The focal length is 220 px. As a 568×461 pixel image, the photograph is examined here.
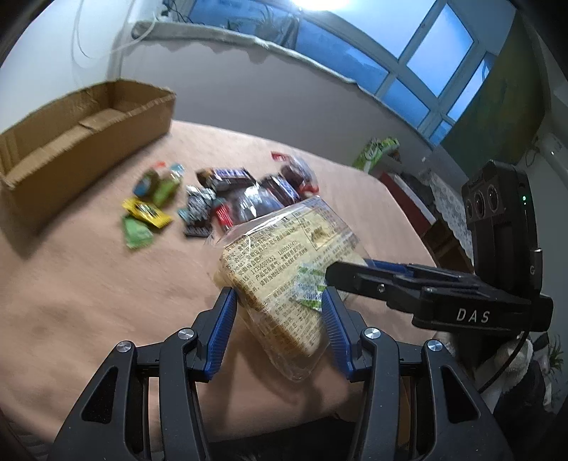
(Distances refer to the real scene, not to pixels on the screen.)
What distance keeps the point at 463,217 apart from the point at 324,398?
1249mm

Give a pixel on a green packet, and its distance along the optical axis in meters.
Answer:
[380, 149], 0.845 meters

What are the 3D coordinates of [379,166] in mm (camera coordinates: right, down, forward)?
(450, -322, 884)

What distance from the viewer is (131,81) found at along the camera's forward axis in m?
0.224

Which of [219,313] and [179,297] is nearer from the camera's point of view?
[219,313]

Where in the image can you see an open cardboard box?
(74, 142)

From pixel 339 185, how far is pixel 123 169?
0.351 m

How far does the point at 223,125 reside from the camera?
709 mm

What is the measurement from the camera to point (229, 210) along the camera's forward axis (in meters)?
0.216

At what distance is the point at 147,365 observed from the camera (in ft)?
0.198

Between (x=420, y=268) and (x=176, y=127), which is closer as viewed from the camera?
(x=420, y=268)

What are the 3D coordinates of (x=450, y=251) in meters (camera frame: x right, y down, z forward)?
(1.146, 0.100, 1.145)

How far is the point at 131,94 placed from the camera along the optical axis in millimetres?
240

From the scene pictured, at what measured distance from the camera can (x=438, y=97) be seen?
4.476 ft

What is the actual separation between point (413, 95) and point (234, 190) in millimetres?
2065

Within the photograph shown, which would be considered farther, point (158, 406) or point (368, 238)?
point (368, 238)

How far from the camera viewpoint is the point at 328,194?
1.144 ft

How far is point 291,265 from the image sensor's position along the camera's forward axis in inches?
4.99

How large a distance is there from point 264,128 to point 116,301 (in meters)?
0.788
